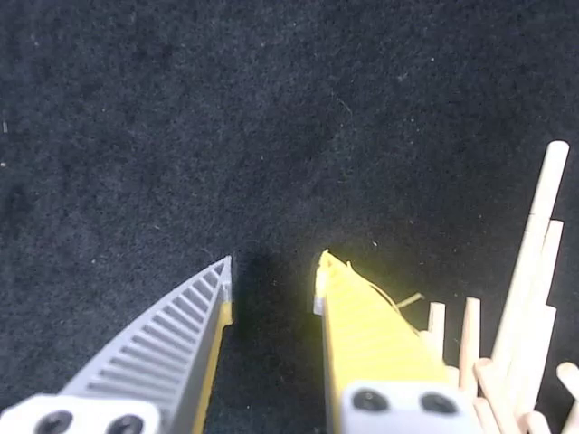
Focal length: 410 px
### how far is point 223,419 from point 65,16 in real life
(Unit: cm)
Estimated: 14.3 cm.

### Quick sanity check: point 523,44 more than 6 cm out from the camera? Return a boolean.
True

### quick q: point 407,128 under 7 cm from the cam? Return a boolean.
False

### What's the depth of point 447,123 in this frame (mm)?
Looks like 139 mm.

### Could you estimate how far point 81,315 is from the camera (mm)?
It's 136 mm away.

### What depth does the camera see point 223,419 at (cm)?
About 13.9 cm.

